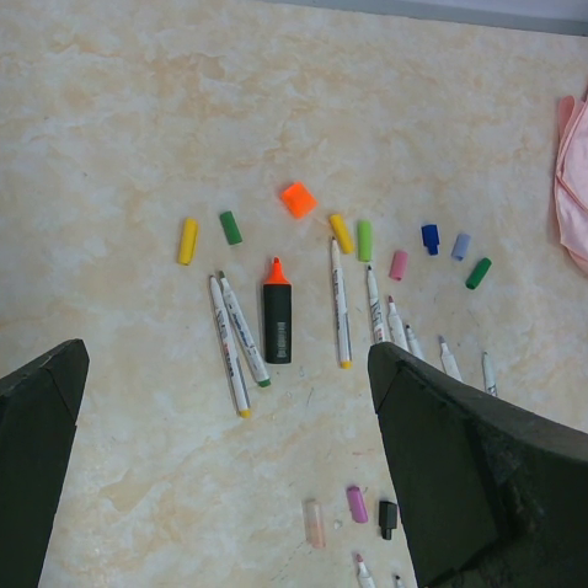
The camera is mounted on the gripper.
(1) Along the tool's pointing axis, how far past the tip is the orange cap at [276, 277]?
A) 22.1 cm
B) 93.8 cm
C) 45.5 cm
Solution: A
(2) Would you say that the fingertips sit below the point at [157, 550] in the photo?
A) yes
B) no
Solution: B
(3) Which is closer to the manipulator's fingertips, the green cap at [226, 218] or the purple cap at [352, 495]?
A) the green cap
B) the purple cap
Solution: A
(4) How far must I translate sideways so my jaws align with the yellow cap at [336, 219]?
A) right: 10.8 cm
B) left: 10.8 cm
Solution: A
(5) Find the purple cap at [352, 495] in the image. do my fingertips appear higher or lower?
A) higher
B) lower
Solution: A
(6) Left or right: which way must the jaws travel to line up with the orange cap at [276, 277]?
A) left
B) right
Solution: B
